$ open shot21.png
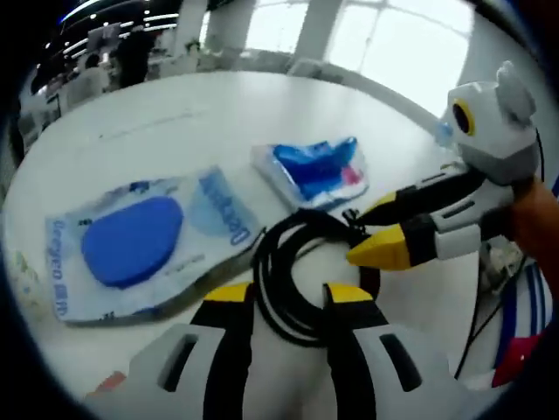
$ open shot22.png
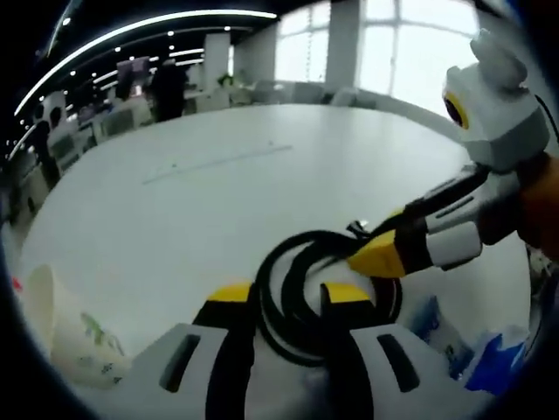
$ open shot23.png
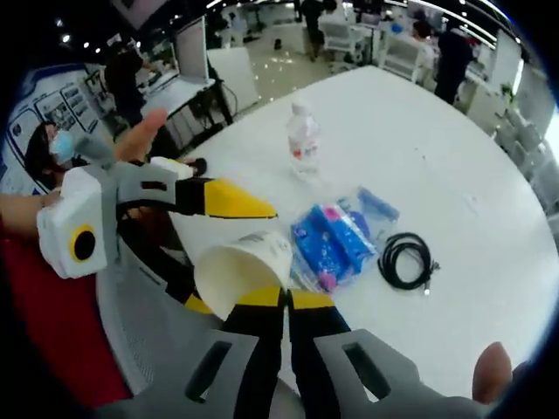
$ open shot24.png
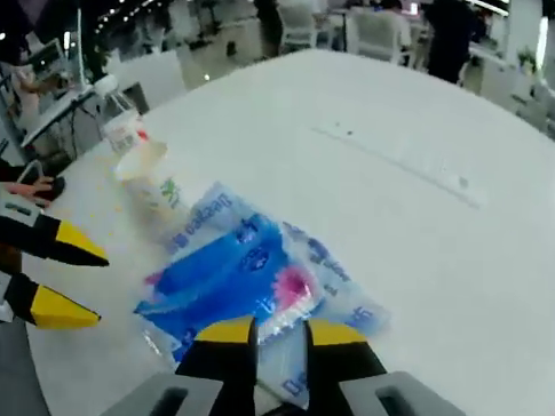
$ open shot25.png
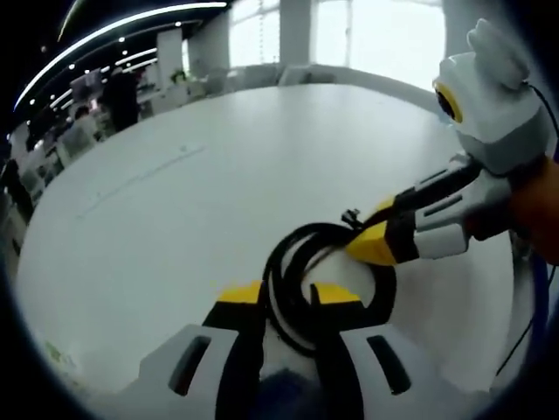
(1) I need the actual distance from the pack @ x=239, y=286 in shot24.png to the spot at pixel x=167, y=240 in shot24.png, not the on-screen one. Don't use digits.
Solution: Five inches
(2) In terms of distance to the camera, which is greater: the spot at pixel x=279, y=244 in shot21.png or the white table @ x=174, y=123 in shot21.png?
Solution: The white table @ x=174, y=123 in shot21.png
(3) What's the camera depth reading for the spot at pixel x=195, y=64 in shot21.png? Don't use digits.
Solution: Seventy-nine inches
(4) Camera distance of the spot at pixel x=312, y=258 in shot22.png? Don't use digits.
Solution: Six inches
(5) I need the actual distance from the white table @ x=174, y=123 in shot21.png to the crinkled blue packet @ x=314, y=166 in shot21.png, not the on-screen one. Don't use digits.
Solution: Ten inches
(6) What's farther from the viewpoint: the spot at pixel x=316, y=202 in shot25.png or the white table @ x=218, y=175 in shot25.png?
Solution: The white table @ x=218, y=175 in shot25.png
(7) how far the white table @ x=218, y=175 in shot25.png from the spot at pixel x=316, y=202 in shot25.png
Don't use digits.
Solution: Five inches
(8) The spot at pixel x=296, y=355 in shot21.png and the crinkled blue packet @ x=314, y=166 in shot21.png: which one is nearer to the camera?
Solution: The spot at pixel x=296, y=355 in shot21.png
